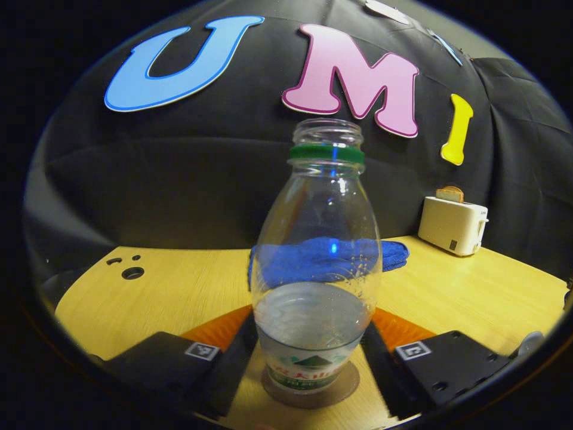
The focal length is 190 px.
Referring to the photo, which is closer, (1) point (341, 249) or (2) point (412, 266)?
(1) point (341, 249)

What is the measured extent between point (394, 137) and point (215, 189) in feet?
1.385

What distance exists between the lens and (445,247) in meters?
0.402

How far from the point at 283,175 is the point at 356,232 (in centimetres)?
31.2

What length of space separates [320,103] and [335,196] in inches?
12.69

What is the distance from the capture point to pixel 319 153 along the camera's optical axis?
76mm

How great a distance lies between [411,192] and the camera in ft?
1.482

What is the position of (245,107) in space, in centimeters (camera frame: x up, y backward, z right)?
(22.2, -29.1, -7.9)

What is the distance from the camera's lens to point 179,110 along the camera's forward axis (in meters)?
0.266

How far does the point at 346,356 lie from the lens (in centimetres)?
8.1

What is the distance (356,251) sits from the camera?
7.6 cm

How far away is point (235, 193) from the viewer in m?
0.379

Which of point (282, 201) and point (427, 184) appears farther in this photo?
point (427, 184)

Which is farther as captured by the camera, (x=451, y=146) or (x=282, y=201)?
(x=451, y=146)

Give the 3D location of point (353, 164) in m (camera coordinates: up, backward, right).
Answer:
(0.025, -0.077, 0.029)

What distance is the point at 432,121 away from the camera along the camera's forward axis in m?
0.368

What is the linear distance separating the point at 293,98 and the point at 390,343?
39.2 centimetres
